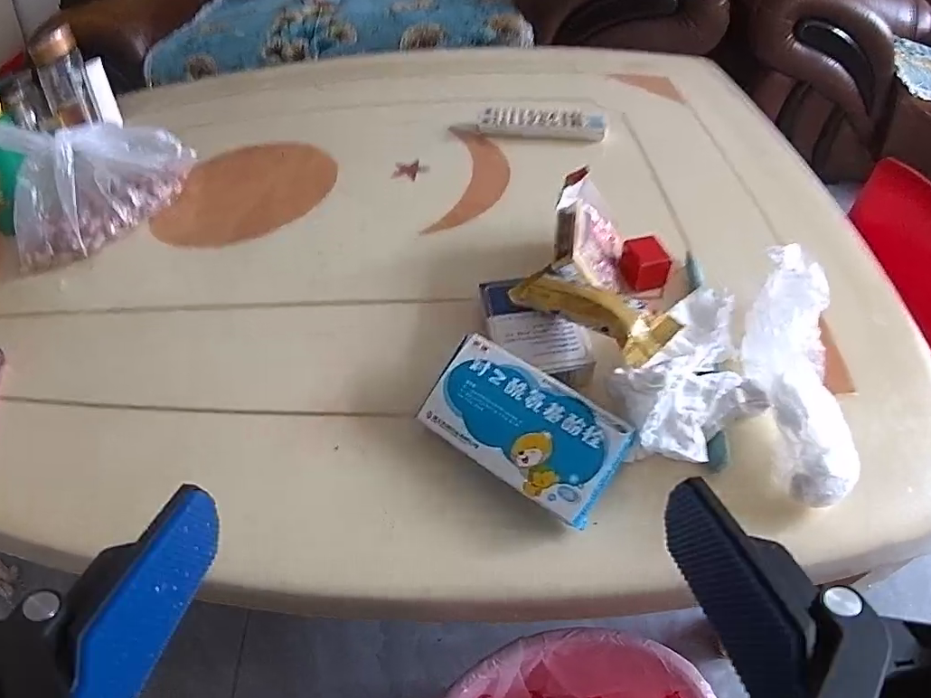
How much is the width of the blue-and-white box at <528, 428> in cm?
6.2 cm.
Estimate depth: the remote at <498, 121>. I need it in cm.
57.4 cm.
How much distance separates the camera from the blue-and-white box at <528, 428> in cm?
29.9 cm.
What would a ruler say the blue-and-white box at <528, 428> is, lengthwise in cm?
11.3 cm.
